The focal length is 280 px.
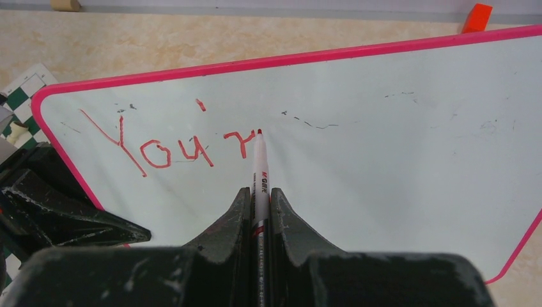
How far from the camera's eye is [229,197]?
0.802 feet

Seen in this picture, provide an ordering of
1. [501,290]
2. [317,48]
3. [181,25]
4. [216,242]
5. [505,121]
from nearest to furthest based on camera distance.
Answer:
[216,242]
[505,121]
[501,290]
[317,48]
[181,25]

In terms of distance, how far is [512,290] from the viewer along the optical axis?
34.3cm

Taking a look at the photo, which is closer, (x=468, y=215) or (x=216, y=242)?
(x=216, y=242)

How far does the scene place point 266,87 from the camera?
0.186 meters

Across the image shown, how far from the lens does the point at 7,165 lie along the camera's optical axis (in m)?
0.225

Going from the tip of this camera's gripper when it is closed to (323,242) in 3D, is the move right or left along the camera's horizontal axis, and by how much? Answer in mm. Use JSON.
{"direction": "right", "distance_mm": 18}

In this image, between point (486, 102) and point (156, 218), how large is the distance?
0.288 meters

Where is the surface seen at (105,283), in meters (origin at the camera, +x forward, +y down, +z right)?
(0.030, 0.014, -0.018)

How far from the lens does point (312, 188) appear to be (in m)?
0.235

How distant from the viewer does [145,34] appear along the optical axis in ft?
1.703

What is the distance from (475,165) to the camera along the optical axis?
0.222 meters

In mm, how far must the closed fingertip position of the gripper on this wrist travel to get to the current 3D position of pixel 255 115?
70

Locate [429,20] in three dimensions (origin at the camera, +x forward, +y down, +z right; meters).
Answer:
(0.463, -0.230, 0.268)

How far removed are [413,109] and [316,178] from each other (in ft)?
0.291

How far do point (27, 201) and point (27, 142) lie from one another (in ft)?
1.154

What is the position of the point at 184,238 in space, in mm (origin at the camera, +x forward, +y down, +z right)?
(283, 85, -89)

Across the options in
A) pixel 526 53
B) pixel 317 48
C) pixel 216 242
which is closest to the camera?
pixel 216 242

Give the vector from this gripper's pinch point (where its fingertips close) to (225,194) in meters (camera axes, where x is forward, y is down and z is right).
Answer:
(0.093, 0.014, -0.036)

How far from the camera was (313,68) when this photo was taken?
0.178 m

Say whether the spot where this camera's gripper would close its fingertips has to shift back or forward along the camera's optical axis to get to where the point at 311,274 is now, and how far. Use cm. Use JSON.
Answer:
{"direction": "back", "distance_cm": 11.7}

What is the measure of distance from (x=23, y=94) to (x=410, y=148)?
0.652 meters

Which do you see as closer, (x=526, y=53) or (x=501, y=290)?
(x=526, y=53)

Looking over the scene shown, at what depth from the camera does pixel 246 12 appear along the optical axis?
512 millimetres

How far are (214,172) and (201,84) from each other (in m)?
0.075

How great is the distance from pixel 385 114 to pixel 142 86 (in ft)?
0.559

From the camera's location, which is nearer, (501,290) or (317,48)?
(501,290)
